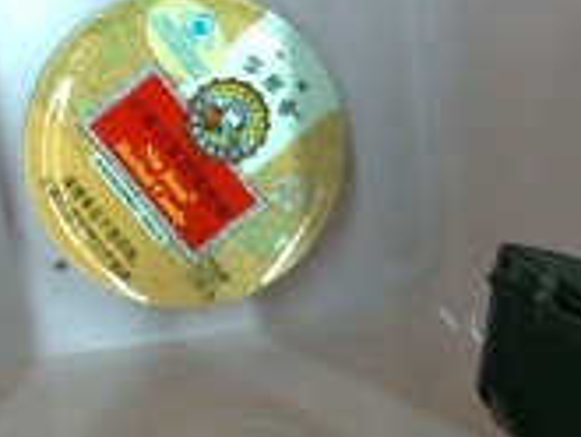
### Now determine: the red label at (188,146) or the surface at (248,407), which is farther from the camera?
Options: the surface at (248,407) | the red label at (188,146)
the surface at (248,407)

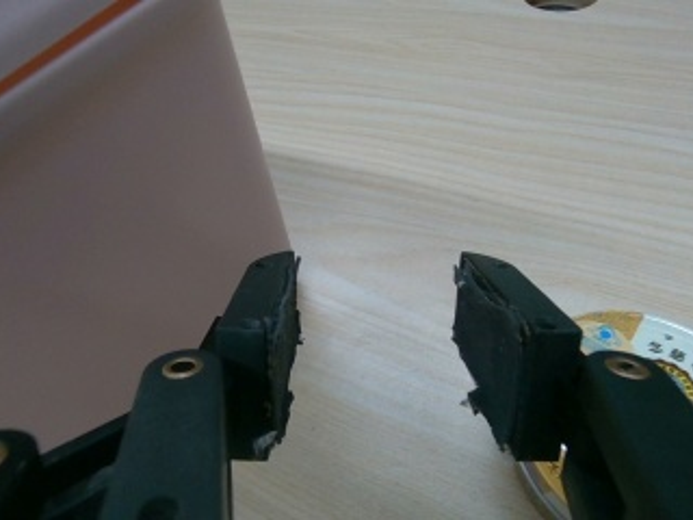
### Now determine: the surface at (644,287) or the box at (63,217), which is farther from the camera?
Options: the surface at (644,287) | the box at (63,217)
the surface at (644,287)

